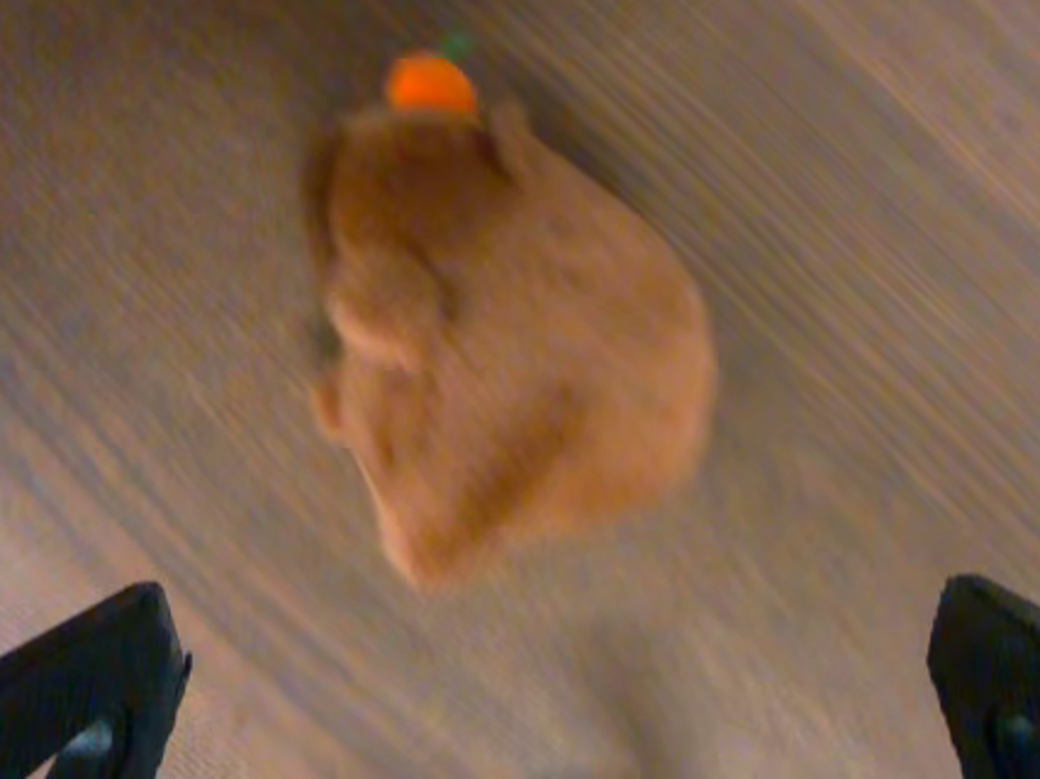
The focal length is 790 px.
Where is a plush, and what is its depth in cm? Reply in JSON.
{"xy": [517, 385], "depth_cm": 15.9}
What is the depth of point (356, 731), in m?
0.215
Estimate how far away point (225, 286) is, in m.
0.227
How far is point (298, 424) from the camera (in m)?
0.225
